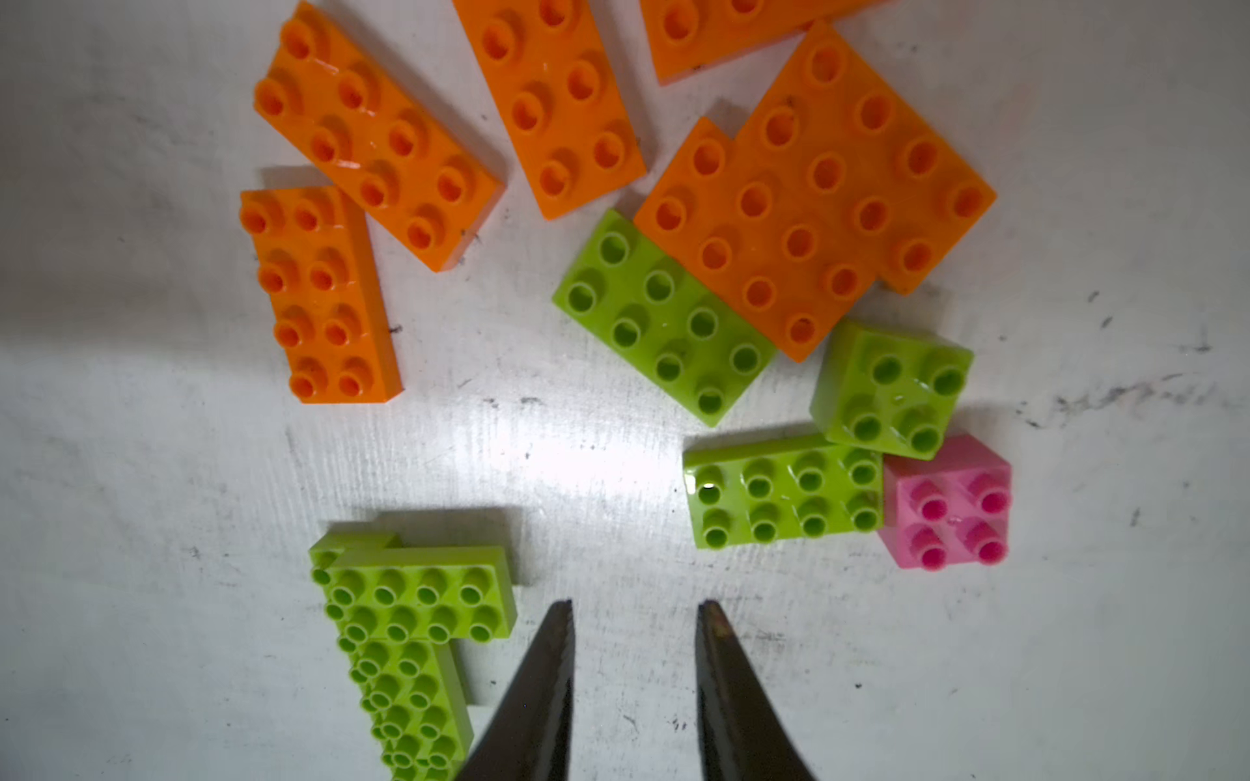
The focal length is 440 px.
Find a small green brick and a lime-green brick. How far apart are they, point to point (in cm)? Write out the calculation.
Small green brick: at (627, 291), depth ~ 13.0 cm
Lime-green brick: at (801, 486), depth ~ 14.1 cm
Difference in the image plane ~ 7.9 cm
Depth difference = 14.1 - 13.0 = 1.1 cm
Total distance = sqrt(difference in the image plane**2 + depth difference**2) = sqrt(7.9**2 + 1.1**2) = 8.0 cm
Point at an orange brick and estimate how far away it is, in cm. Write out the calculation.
Pixel: (327, 95)
Edge pixels: (333, 180), (410, 99)
Span in pixels = sqrt((410 - 333)**2 + (180 - 99)**2) = 112 px
Actual span ~ 3.2 cm
Depth = focal length * actual span / span in pixels = 440 * 3.2 / 112 = 12.6 cm
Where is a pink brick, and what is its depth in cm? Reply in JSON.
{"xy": [948, 497], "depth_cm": 13.4}
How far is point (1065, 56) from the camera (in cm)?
12.0
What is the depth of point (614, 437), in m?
0.159
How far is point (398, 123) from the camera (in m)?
0.121
